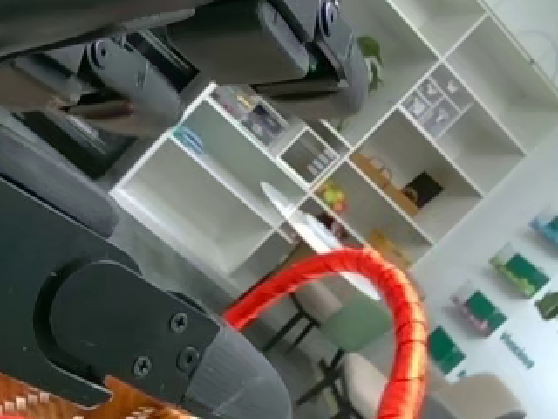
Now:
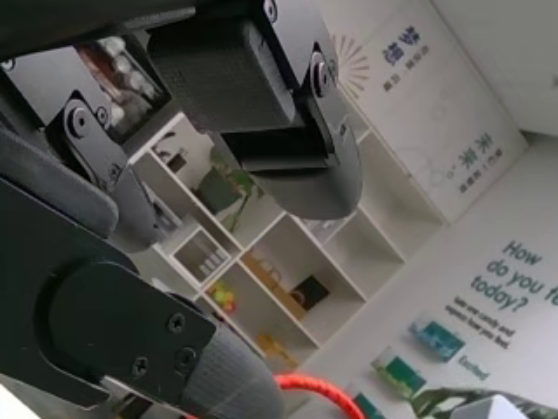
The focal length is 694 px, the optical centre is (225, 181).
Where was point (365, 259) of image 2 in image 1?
[482, 153]
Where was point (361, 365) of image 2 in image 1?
[479, 263]
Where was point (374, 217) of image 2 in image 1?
[491, 108]
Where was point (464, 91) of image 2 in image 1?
out of view
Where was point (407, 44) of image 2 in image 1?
out of view
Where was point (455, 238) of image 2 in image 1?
out of view
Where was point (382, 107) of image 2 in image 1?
out of view
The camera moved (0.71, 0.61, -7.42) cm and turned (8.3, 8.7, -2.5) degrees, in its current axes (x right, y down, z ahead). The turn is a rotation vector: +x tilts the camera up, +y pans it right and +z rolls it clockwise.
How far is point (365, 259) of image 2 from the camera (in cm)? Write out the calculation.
Same point in image 1: (482, 153)
Lens distortion: small
With the camera's turn undone = (482, 153) rotated by (-8.3, -8.7, 2.5) degrees = (367, 262)
Disparity in y = 262 - 259 = 3 px, too small to triangulate
Estimated depth ≈ 437.3 cm
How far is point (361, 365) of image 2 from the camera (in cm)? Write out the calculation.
Same point in image 1: (479, 263)
Lens distortion: small
With the camera's turn undone = (479, 263) rotated by (-8.3, -8.7, 2.5) degrees = (364, 371)
Disparity in y = 371 - 365 = 6 px, too small to triangulate
Estimated depth ≈ 381.9 cm
